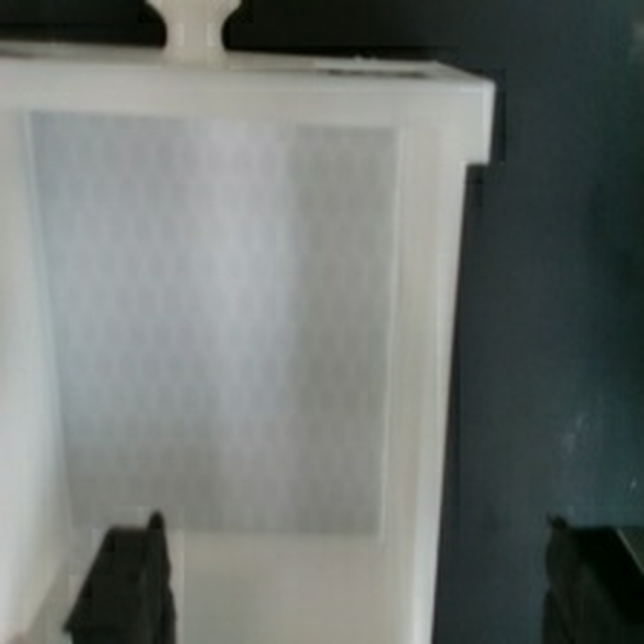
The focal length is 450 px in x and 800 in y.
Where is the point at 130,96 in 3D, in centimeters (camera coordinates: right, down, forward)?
(-3.5, -2.2, 8.0)

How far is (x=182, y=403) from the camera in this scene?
5.25 inches

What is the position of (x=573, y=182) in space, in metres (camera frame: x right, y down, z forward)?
(0.067, -0.021, 0.124)

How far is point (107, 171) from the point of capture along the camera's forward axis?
0.396 ft

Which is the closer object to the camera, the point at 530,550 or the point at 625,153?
the point at 625,153

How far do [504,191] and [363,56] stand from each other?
44 mm

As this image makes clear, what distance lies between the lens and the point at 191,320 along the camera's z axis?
12.9 cm

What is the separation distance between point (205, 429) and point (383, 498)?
0.182 feet

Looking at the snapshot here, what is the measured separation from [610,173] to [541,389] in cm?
3.8

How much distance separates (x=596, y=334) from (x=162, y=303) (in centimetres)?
12.5

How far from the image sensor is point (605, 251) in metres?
0.13

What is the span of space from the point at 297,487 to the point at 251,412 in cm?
2.0

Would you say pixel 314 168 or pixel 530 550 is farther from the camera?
pixel 530 550

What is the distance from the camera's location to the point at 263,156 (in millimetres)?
121

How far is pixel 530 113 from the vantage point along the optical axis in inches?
4.74

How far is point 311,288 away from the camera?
12.8 centimetres

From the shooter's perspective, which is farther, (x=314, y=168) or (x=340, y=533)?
(x=340, y=533)

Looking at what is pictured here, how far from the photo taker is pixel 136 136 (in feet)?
0.39

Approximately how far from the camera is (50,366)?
0.424 feet

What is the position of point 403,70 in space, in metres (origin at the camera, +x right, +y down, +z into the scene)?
(0.020, -0.035, 0.116)

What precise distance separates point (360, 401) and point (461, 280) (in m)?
0.04
